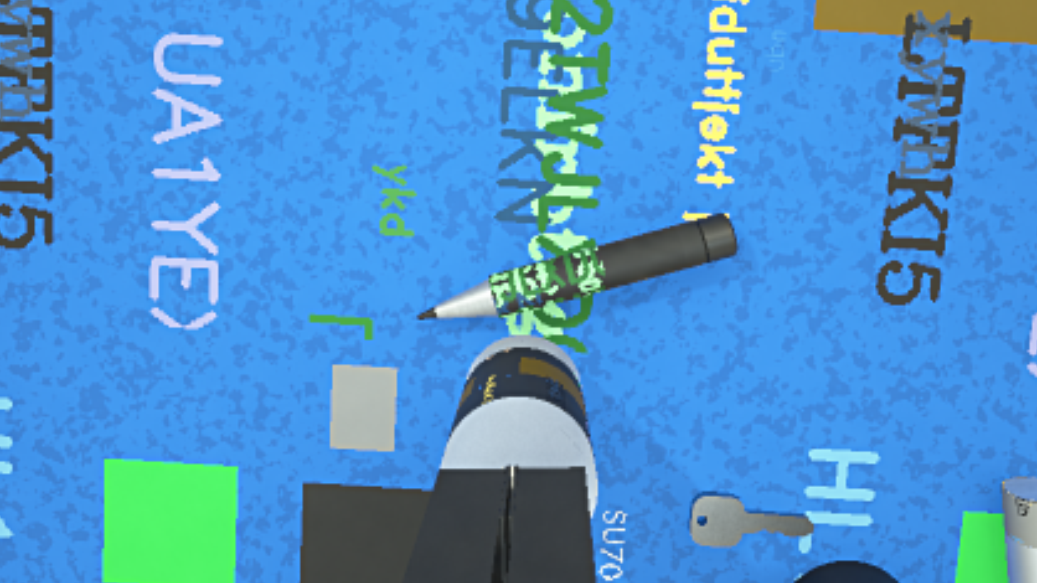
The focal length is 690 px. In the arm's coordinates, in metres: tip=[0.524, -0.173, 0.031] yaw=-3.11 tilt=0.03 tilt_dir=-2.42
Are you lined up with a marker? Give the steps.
Marker: pixel (594, 269)
Where the gripper would land: (518, 440)
Error right in the image ≈ 0.024 m
Error up in the image ≈ 0.030 m
Image right, in the arm's axes = (cos(yaw), sin(yaw)) = (cos(-3.11), sin(-3.11)) = (-1.000, -0.032)
Image up, in the arm's axes = (-sin(yaw), cos(yaw)) = (0.032, -1.000)
Move = error right × image right + error up × image up = 0.024 × (-1.000, -0.032) + 0.030 × (0.032, -1.000) = (-0.023, -0.031) m
Target = tip + move = (0.524, -0.173) + (-0.023, -0.031) = (0.501, -0.204) m
Distance to move = √((-0.023)² + (-0.031)²) = 0.039 m
Lined up (within 0.02 m)? 0.039 ≥ 0.02, so no
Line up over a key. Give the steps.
Key: pixel (738, 519)
Where the gripper would land: (518, 440)
Error right in the image ≈ 0.076 m
Error up in the image ≈ -0.067 m
Image right, in the arm's axes = (cos(yaw), sin(yaw)) = (cos(-3.11), sin(-3.11)) = (-1.000, -0.032)
Image up, in the arm's axes = (-sin(yaw), cos(yaw)) = (0.032, -1.000)
Move = error right × image right + error up × image up = 0.076 × (-1.000, -0.032) + (-0.067) × (0.032, -1.000) = (-0.078, 0.065) m
Target = tip + move = (0.524, -0.173) + (-0.078, 0.065) = (0.446, -0.108) m
Distance to move = √((-0.078)² + 0.065²) = 0.102 m
Lined up before the move (within 0.02 m)? 0.102 ≥ 0.02, so no
